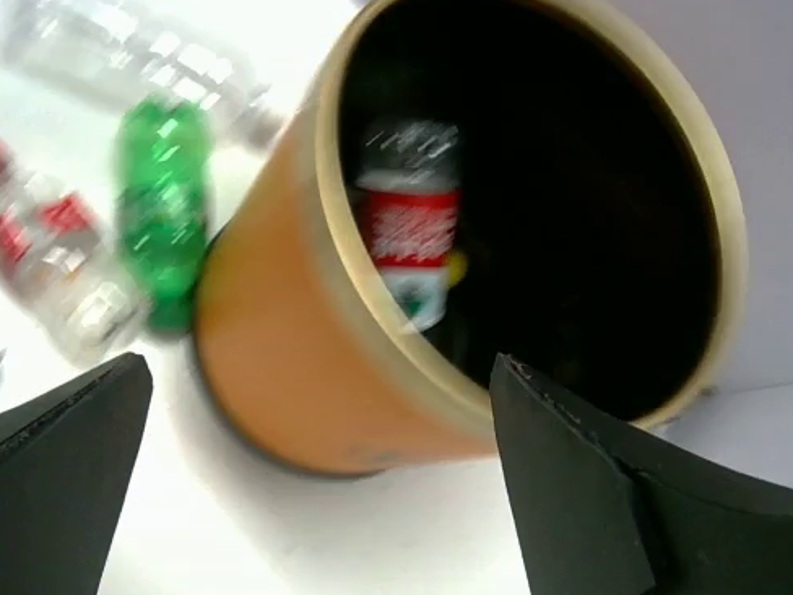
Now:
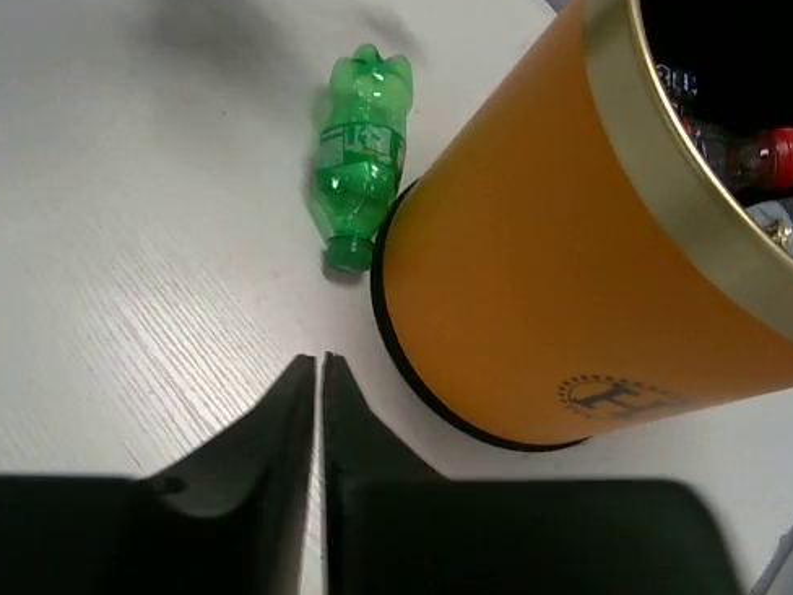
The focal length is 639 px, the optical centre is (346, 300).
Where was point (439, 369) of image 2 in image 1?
[258, 420]
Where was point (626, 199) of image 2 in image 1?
[341, 323]
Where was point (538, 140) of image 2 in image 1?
[278, 249]
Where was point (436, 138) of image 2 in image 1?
[253, 171]
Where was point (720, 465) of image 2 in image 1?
hidden
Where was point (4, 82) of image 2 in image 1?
out of view
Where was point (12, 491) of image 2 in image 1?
on the gripper
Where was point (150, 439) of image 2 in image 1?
out of view
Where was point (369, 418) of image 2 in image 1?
on the gripper
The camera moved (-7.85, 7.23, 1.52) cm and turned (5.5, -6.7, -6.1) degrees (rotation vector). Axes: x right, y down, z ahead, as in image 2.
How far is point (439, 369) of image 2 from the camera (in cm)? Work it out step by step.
Same point in image 1: (258, 420)
Lens distortion: small
With the camera's turn undone = (258, 420) rotated by (-5.5, 6.7, 6.1) degrees = (316, 477)
Disparity in x = 316 - 439 = -123 px
Pixels from centre = 316 - 346 = -30 px
Depth = (focal length × move right - pixels from centre × move ahead) / disparity = (639 × (-7.85) - (-30) × 1.52) / (-123) = (-5016.15 - (-45.6)) / (-123) = -4970.55 / (-123) = 40.4 cm
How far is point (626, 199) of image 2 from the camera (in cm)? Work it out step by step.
Same point in image 1: (341, 323)
Lens distortion: small
With the camera's turn undone = (341, 323) rotated by (-5.5, 6.7, 6.1) degrees = (410, 388)
Disparity in x = 410 - 626 = -216 px
Pixels from centre = 410 - 346 = 64 px
Depth = (focal length × move right - pixels from centre × move ahead) / disparity = (639 × (-7.85) - 64 × 1.52) / (-216) = (-5016.15 - 97.28) / (-216) = -5113.43 / (-216) = 23.7 cm
